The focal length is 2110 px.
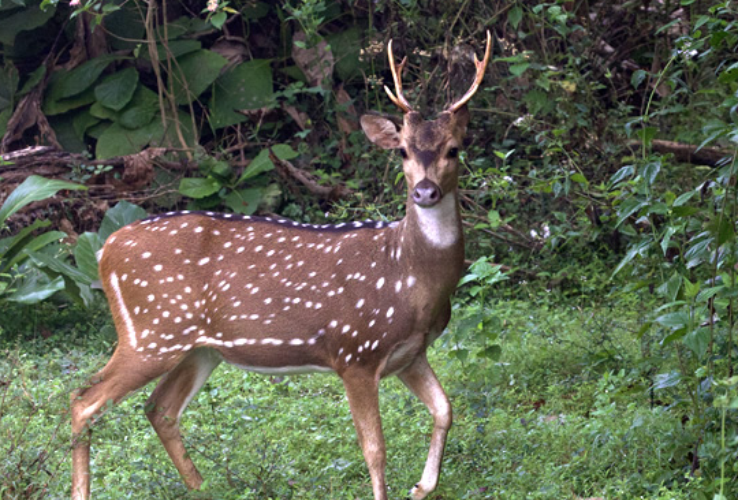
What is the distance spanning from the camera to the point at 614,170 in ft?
49.3

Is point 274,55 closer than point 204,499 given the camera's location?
No

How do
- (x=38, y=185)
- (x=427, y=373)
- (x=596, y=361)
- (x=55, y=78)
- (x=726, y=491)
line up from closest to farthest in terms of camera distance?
1. (x=726, y=491)
2. (x=427, y=373)
3. (x=596, y=361)
4. (x=38, y=185)
5. (x=55, y=78)

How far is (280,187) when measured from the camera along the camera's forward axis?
17.6 m

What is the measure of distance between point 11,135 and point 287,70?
260 centimetres

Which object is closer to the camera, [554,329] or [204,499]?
[204,499]

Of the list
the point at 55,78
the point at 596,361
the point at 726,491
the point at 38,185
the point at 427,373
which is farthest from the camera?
the point at 55,78

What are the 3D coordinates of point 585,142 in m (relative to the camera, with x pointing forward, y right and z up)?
(14.92, 1.53, 0.76)

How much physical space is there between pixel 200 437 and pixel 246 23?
9.60 metres

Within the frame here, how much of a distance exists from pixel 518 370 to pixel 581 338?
74 cm

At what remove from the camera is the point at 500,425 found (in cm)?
1047

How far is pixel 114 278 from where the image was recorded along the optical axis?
9738mm

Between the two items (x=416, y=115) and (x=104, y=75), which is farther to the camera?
(x=104, y=75)

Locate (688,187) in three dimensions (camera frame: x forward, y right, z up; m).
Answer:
(14.73, 2.23, 0.43)

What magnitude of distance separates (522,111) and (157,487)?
7225 millimetres

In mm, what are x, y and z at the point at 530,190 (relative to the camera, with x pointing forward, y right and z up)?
(13230, 1015, 373)

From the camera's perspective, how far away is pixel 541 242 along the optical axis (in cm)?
1511

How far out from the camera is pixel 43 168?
56.3 ft

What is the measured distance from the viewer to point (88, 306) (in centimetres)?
1478

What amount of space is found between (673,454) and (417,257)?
1.40 meters

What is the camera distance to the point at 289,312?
30.5 feet

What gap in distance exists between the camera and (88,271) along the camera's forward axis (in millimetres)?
14407

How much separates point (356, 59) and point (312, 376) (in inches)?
237
